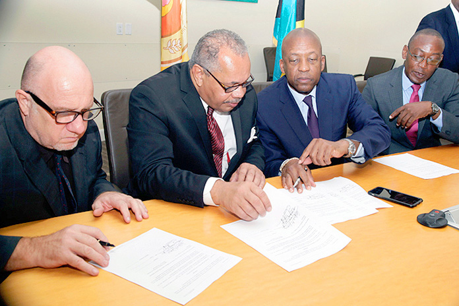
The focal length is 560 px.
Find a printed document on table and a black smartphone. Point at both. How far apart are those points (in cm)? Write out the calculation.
Printed document on table: pixel (289, 233), depth ~ 111.2 cm
Black smartphone: pixel (395, 196), depth ~ 128.5 cm
Offset in the image plane ~ 27.0 cm
Depth offset = 128.5 - 111.2 = 17.3 cm
Total distance = sqrt(offset in the image plane**2 + depth offset**2) = sqrt(27.0**2 + 17.3**2) = 32.1 cm
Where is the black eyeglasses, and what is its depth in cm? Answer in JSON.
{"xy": [68, 113], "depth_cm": 115.9}
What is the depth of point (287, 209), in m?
1.204
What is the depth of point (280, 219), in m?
1.163
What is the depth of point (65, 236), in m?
0.994
